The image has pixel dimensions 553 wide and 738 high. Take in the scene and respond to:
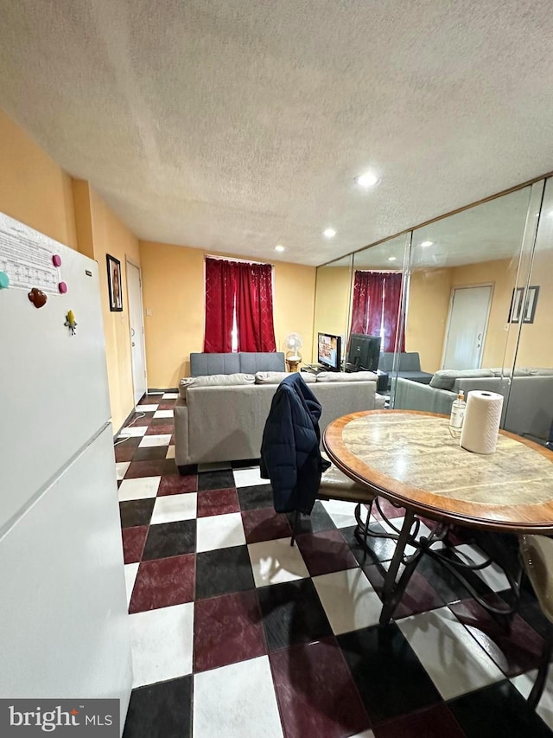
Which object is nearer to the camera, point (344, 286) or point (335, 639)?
point (335, 639)

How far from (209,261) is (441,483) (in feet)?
14.7

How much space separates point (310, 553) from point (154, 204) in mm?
3087

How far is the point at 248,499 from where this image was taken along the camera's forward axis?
81.0 inches

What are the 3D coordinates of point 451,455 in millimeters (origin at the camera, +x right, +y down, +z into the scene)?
(743, 367, 1215)

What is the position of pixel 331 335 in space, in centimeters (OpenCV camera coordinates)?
(90, -55, 470)

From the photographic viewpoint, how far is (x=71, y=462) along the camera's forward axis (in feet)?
2.12

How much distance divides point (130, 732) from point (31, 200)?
257cm

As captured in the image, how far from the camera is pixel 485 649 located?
46.3 inches

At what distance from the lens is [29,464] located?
0.51 metres

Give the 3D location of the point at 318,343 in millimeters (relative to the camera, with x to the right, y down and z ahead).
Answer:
(759, -454, 5184)

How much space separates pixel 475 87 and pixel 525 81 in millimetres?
187

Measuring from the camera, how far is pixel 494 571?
155cm

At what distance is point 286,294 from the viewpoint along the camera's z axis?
205 inches

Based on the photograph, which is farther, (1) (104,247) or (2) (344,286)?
(2) (344,286)

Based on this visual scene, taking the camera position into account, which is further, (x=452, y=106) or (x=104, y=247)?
(x=104, y=247)

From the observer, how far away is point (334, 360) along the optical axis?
4.54m

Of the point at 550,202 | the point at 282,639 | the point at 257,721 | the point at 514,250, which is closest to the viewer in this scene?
the point at 257,721

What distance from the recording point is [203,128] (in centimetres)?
155

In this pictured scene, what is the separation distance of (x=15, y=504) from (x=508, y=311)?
340 cm

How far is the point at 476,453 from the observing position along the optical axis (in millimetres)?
1242

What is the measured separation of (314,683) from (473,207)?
3367 mm

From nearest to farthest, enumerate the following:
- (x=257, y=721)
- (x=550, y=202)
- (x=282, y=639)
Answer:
1. (x=257, y=721)
2. (x=282, y=639)
3. (x=550, y=202)
